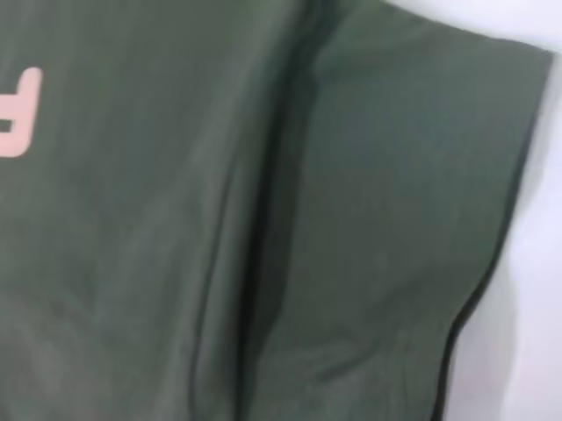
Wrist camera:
How far from the camera would you say the spot at pixel column 449, row 143 is? Reply in plain English.
The spot at pixel column 449, row 143 sits about 8 inches away.

How far is the spot at pixel column 507, row 181 from where the picture was taken? Reply in plain English.
Maybe 8 inches.

What is the depth value of the spot at pixel column 506, row 97? Reply in plain English.
Maybe 8 inches.

camera to the spot at pixel column 435, row 289 distance pls
Reply in plain English.
Approximately 8 inches.

Estimate depth: the spot at pixel column 112, row 146. Reply in plain English.
Approximately 10 inches.

how far the spot at pixel column 506, row 97 from the spot at pixel column 112, row 146
Reply in plain English.
The distance is about 7 inches.

